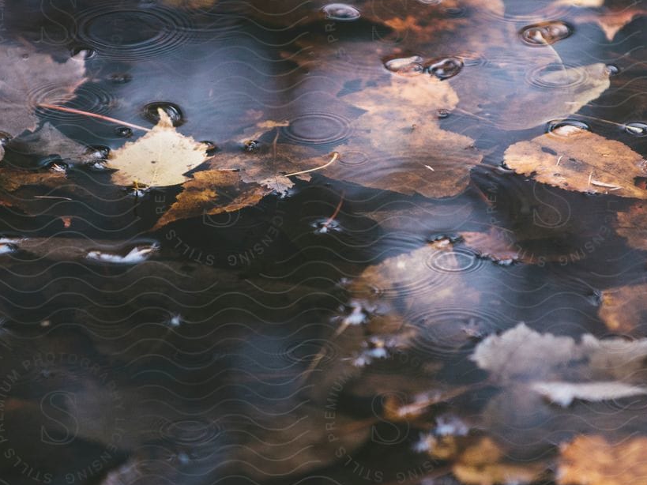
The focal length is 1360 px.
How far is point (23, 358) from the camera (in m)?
0.453
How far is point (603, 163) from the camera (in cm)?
50.2
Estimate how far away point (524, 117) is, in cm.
52.1
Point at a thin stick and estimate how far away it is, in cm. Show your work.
Location: (91, 115)
Endpoints: (34, 106), (150, 129)
Size in pixels = sqrt((150 - 34)**2 + (129 - 106)**2) = 118 px
Actual size ~ 4.6 cm
Distance = focal length * actual size / size in pixels = 1360 * 4.6 / 118 = 53.0 cm
